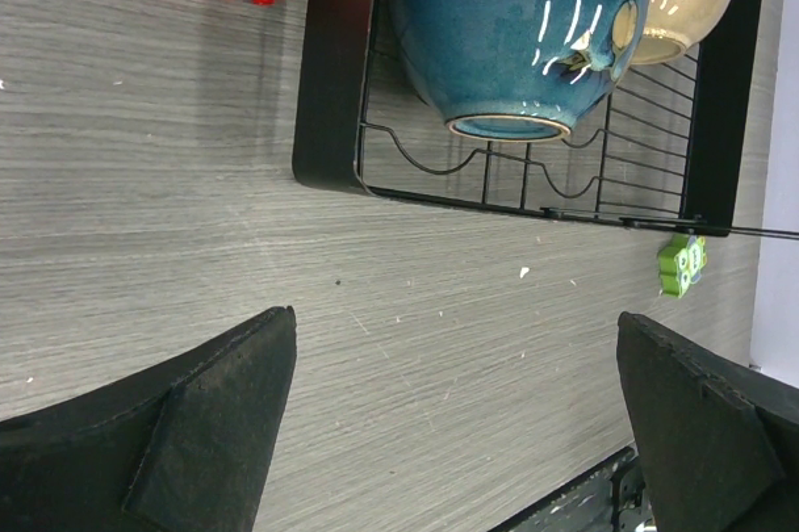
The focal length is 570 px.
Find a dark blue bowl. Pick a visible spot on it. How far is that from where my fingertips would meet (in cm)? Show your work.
Where the fingertips would meet: at (454, 316), depth ≈ 14.9 cm
Dark blue bowl: at (515, 1), depth ≈ 21.6 cm
Forward = object depth - fingertip depth = 21.6 - 14.9 = 6.7 cm
Right of the fingertips ≈ 2.2 cm
Down from the fingertips ≈ -11.2 cm
Straight-line distance = √(forward² + right² + down²) = √(6.7² + 2.2² + (-11.2)²) = 13.2 cm
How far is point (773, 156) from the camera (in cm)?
77.0
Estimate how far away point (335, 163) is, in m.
0.234
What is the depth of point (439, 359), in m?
0.363
